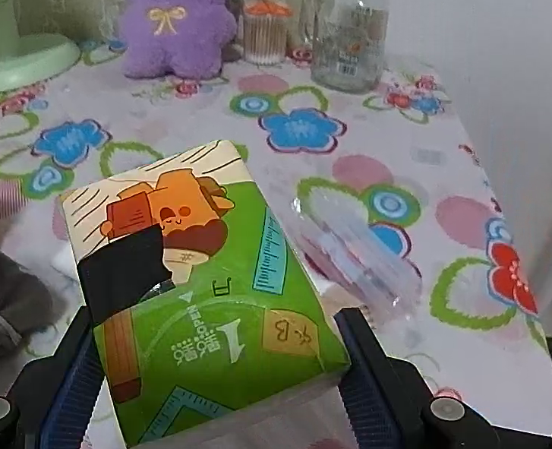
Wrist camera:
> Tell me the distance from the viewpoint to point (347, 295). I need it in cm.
26.0 centimeters
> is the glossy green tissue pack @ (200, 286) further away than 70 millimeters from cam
Yes
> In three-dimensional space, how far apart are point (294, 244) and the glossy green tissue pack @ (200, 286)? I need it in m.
0.220 meters
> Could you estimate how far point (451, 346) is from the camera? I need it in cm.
26.1 centimeters
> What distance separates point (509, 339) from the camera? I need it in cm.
26.6 centimeters
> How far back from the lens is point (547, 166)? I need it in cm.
70.8 centimeters
